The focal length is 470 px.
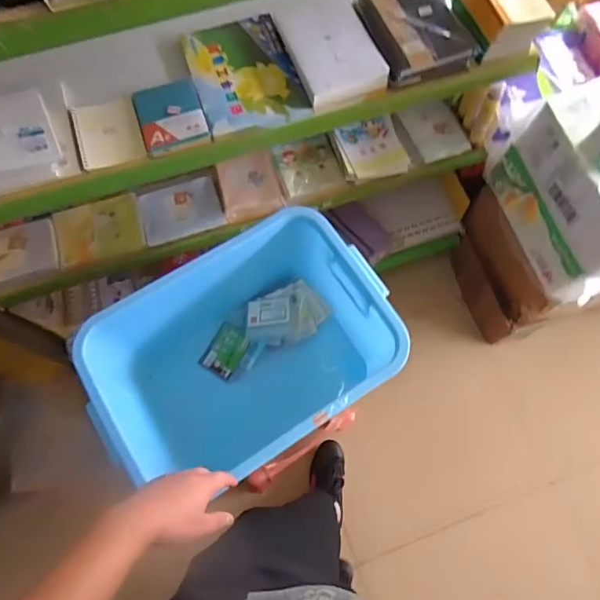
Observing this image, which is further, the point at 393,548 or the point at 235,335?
the point at 393,548

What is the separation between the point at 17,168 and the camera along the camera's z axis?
776 mm

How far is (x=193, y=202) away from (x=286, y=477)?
32.18 inches

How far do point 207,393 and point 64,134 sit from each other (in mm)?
569

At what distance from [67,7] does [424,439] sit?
151.7 cm

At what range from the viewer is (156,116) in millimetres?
857

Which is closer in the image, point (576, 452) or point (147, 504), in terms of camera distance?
point (147, 504)

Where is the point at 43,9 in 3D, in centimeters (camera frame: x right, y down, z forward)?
(-30.4, -34.5, 57.8)

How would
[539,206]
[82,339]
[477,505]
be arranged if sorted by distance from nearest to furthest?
[82,339] < [539,206] < [477,505]

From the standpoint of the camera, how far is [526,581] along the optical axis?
1.395 m

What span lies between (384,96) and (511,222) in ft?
1.546

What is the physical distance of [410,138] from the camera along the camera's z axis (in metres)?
1.177

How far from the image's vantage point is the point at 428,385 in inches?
64.56

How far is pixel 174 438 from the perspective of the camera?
1.018 meters

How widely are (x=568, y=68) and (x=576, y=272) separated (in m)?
0.614

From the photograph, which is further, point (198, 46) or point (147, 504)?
point (198, 46)

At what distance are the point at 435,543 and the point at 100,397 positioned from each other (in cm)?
128.6

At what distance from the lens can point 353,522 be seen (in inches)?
61.58

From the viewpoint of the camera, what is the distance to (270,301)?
39.70 inches

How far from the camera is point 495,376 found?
155.9cm

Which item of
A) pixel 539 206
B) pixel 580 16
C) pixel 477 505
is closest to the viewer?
pixel 539 206

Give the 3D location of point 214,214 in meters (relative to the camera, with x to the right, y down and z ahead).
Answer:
(-0.205, -0.207, 1.145)

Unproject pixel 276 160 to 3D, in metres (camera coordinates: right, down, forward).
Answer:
(-0.057, -0.341, 1.157)
